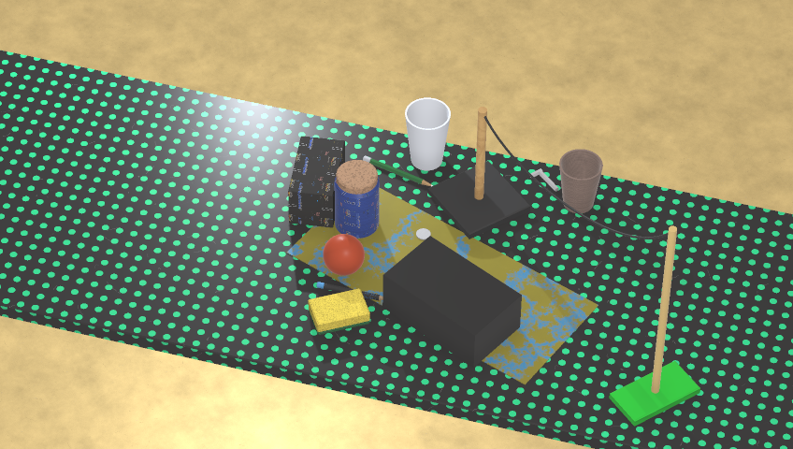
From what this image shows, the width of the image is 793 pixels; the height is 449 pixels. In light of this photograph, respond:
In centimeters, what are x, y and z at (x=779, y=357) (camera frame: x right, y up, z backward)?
(59.8, -20.8, -485.4)

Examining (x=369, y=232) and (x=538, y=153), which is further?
(x=538, y=153)

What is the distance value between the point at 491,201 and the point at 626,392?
450 mm

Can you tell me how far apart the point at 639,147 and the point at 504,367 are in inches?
52.41

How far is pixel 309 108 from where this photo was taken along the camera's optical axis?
20.144 ft

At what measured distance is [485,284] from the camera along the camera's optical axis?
4.847m

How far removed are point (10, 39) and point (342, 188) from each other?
5.009 feet

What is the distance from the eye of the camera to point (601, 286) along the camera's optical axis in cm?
495.3

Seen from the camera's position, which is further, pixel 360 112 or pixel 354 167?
pixel 360 112

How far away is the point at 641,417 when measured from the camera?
475.0 centimetres

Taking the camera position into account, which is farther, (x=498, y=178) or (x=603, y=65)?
(x=603, y=65)

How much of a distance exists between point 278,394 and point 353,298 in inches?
30.69

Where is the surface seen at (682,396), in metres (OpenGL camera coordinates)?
(0.439, -0.264, -4.780)

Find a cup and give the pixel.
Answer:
(580, 179)

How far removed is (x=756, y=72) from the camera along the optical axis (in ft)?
20.413

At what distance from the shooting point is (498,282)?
4850 mm

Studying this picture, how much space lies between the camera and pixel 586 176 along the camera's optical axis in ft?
16.620

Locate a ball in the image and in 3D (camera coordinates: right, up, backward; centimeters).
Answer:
(343, 254), at (-8.4, -4.8, -491.4)

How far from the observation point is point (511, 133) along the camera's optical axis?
20.005 feet
